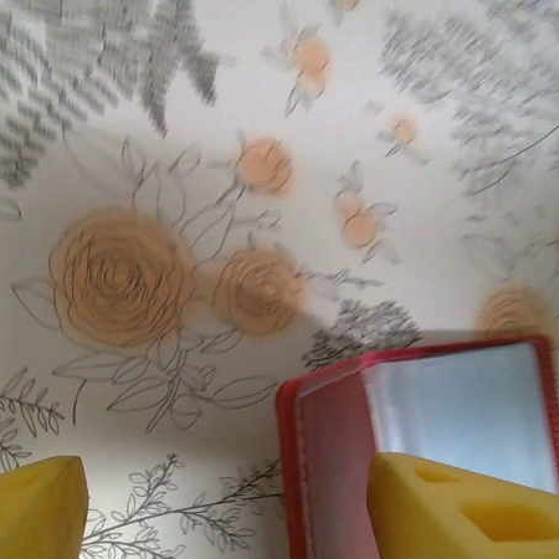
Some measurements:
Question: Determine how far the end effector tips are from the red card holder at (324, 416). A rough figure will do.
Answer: I'd put it at 5 cm.

